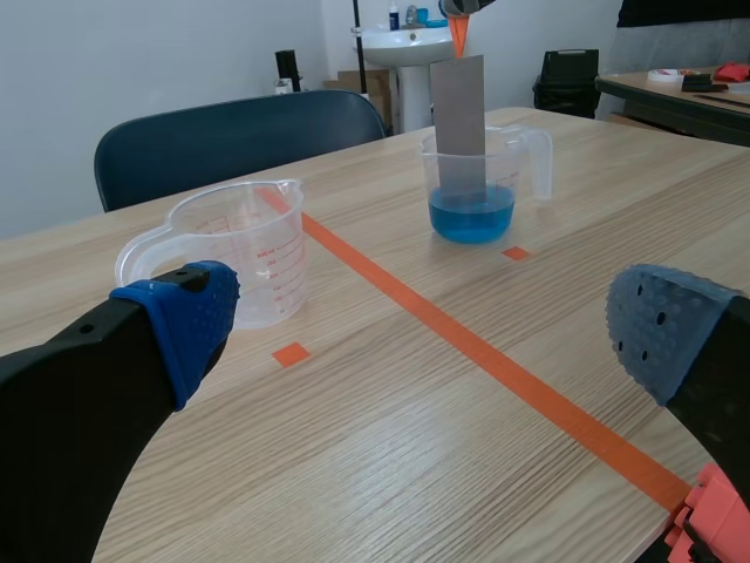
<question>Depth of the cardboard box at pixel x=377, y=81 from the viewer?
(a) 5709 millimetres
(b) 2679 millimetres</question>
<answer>b</answer>
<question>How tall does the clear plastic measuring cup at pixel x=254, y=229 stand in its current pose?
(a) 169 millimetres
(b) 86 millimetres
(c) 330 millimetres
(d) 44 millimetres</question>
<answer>b</answer>
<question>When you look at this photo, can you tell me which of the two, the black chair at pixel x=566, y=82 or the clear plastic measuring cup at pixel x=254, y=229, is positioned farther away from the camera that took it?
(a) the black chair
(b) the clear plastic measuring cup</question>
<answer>a</answer>
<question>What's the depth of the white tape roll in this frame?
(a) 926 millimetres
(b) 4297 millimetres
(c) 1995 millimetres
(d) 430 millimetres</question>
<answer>a</answer>
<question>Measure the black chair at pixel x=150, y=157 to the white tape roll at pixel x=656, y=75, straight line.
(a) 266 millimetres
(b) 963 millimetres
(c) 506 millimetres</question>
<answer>b</answer>
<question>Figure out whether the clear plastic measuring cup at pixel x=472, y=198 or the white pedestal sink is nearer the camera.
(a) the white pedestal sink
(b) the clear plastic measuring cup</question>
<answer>b</answer>
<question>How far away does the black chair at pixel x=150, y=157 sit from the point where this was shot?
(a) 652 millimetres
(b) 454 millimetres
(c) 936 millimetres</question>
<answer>a</answer>
